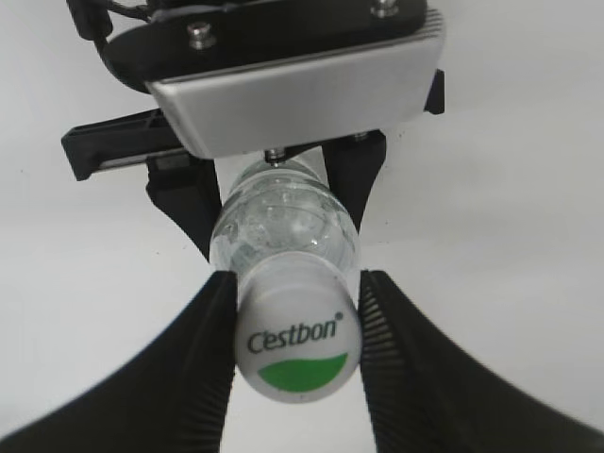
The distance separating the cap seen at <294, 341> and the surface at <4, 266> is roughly 25.7 centimetres.
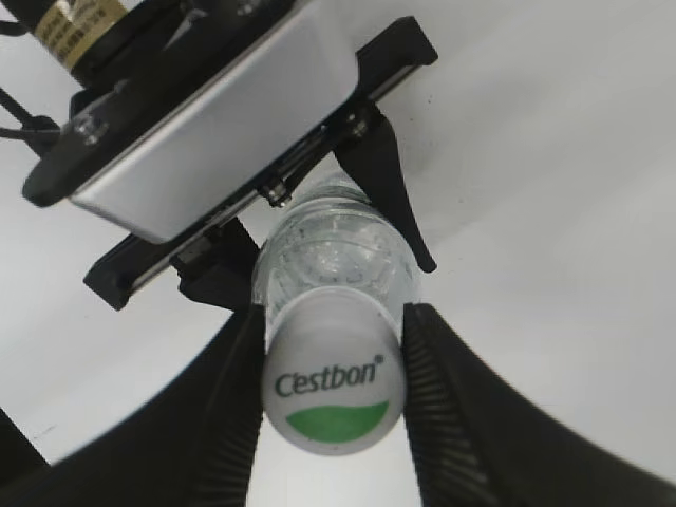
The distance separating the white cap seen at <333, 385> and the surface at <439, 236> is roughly 19.1 centimetres.
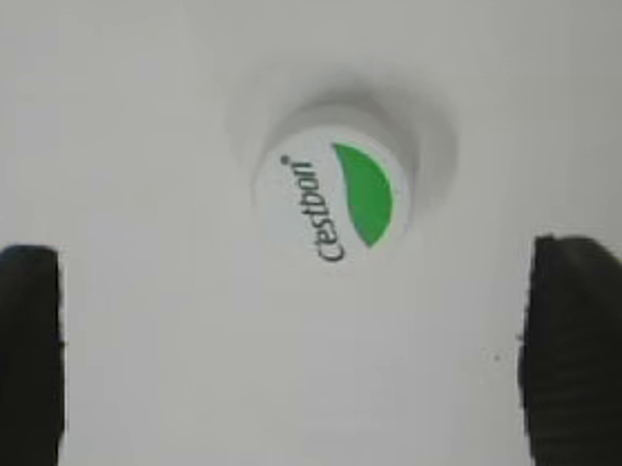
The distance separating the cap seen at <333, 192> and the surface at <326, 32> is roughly 3.0 centimetres.
